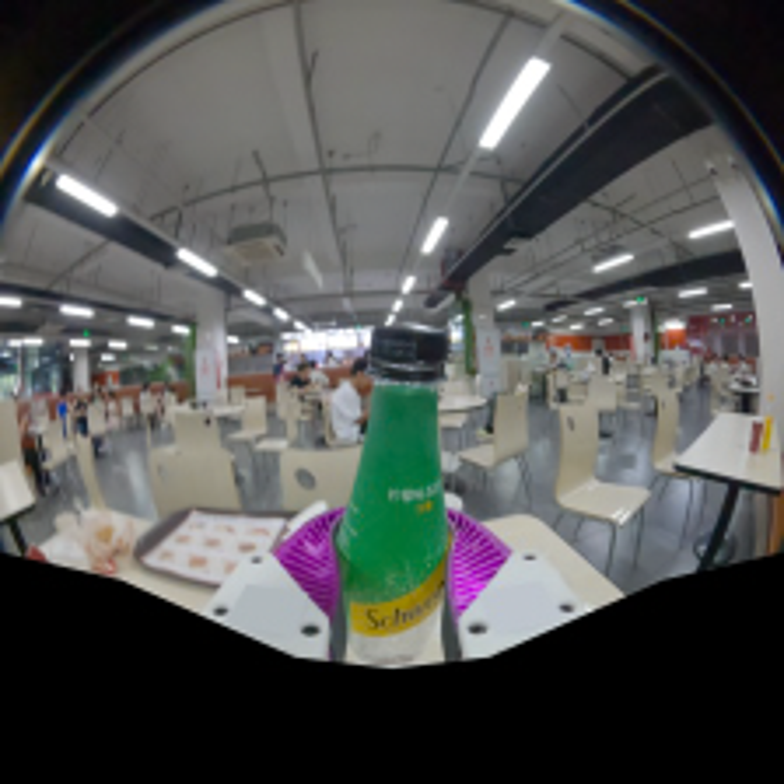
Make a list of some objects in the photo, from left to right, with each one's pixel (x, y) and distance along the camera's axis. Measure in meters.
fluorescent ceiling light: [194, 260]; 3.343 m
ceiling air conditioner: [246, 243]; 3.488 m
beige chair: [306, 474]; 0.792 m
fluorescent ceiling light: [432, 239]; 3.756 m
beige chair: [509, 442]; 1.777 m
beige chair: [582, 495]; 1.136 m

